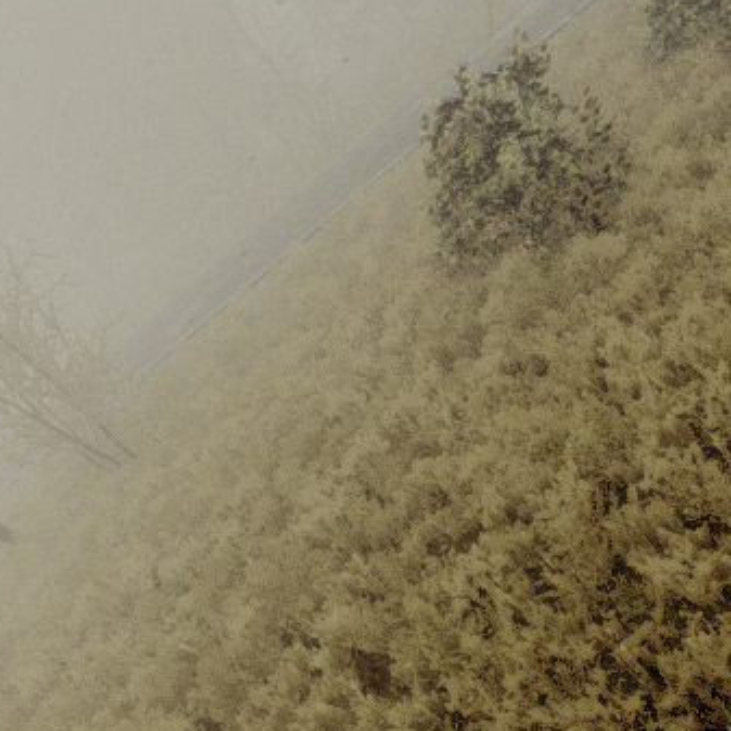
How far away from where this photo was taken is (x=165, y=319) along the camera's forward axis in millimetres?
22750

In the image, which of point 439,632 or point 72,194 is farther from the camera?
point 72,194

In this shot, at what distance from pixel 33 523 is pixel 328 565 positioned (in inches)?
392

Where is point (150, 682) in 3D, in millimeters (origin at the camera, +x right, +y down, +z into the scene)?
(-2301, 3348, 7135)

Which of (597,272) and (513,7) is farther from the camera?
(513,7)

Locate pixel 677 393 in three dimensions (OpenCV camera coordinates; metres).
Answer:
(2.28, 0.21, 5.53)

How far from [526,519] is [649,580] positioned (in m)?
1.40

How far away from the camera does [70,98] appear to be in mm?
33951

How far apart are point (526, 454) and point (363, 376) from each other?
4401 mm

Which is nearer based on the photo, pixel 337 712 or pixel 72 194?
pixel 337 712

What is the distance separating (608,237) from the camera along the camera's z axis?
808 centimetres

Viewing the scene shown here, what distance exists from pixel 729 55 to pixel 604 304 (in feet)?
16.1

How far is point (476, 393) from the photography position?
7.46 meters

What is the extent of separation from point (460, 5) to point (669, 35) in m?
27.0

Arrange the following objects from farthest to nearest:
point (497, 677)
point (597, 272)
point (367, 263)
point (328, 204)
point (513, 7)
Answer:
point (513, 7) → point (328, 204) → point (367, 263) → point (597, 272) → point (497, 677)

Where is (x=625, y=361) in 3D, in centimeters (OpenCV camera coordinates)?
(237, -5, 685)

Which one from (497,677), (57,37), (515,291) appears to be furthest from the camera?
(57,37)

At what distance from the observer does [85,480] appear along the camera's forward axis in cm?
1483

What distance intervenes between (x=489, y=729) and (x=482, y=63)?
776 inches

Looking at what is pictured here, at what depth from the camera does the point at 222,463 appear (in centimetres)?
1021

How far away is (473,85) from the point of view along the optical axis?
9.31m
